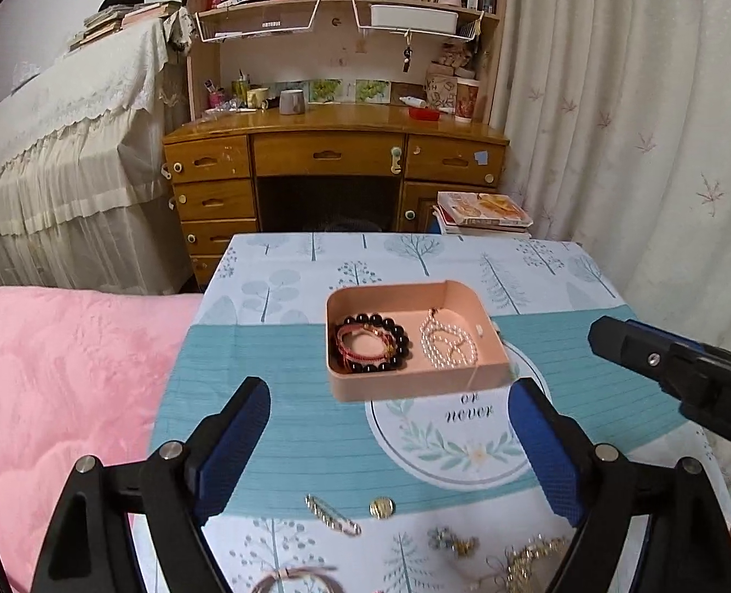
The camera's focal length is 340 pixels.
**Question:** What's the as-the-crow-flies distance from the pink tray at [419, 387] to the bar clip at [332, 514]?
**Answer:** 15cm

**Question:** Roughly how far is the gold coin charm at [381, 508] from the flower brooch at [453, 539] in the actual scene?
**Answer:** 7cm

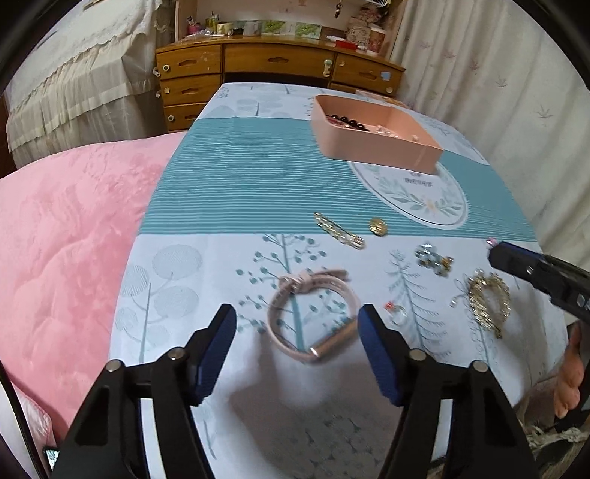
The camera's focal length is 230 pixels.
**Question:** What's the as-the-crow-flies distance from the hair clip at [339, 230] to the gold round brooch at [378, 226]?
**Answer:** 4cm

**Question:** Roughly how far is the pink-strapped watch at [312, 311] from point [270, 106] in the actual scene?
**Answer:** 35cm

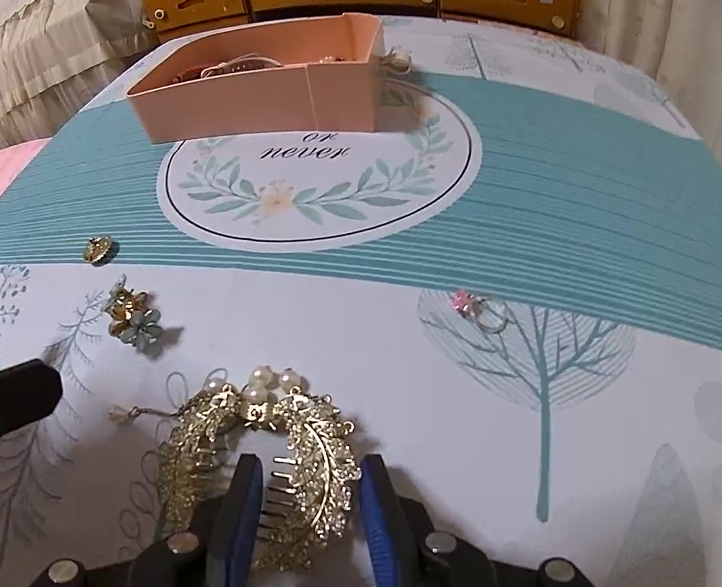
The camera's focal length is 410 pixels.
**Question:** What's the as-the-crow-flies distance from point [647, 373] to the tablecloth at [605, 435]?
**Answer:** 4cm

**Question:** Roughly how far is the hair comb at [309, 487] from point [354, 520] in the actual scene?
**Answer:** 2cm

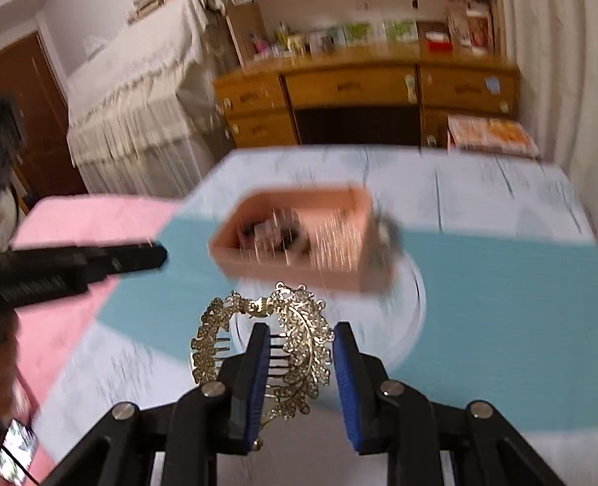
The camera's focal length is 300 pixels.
**Question:** What's the as-the-crow-flies distance from the gold leaf hair comb at [294, 347] to point [219, 425]?
**Answer:** 6cm

**Question:** Roughly how far is point [344, 40] from point [403, 139] in the actual scene?
**Answer:** 68cm

